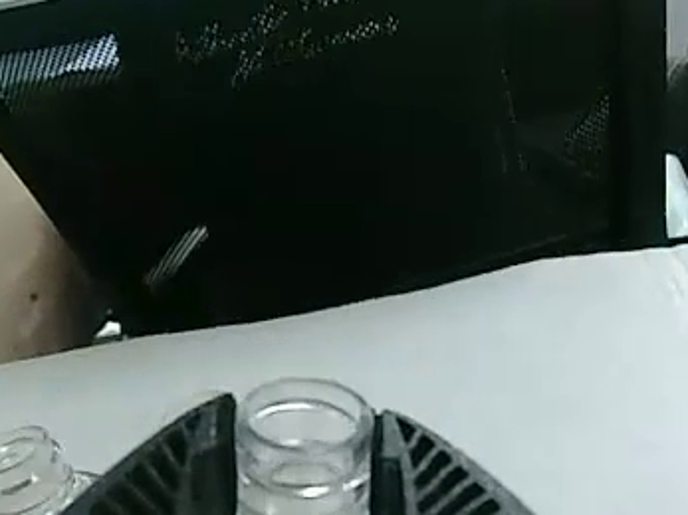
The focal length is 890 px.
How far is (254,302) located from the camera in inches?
25.11

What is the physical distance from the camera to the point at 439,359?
40.3 cm

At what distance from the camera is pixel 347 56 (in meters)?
0.501

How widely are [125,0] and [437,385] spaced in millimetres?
268

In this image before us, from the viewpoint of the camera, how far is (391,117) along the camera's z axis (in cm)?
52.8

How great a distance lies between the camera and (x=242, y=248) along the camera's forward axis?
2.003 feet

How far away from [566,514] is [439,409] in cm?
8.4

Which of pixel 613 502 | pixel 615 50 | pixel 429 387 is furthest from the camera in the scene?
pixel 615 50

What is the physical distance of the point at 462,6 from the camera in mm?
475

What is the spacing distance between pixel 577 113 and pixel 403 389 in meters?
0.230

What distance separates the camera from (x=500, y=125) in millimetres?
533

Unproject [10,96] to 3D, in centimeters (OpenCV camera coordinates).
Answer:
(-20.3, -9.8, 55.8)

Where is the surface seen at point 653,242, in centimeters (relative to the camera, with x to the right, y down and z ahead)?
(20.2, -1.0, 58.1)

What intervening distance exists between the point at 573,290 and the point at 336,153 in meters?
0.184

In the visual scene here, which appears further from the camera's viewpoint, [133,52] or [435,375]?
[133,52]

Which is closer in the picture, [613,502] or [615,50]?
[613,502]

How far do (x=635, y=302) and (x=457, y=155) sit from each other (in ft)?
0.572

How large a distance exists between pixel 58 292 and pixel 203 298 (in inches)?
29.09

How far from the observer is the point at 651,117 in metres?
0.532

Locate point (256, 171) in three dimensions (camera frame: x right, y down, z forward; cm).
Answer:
(-5.4, -5.4, 56.4)

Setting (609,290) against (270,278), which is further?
(270,278)

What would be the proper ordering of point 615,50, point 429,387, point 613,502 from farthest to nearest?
1. point 615,50
2. point 429,387
3. point 613,502

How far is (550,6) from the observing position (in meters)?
0.477
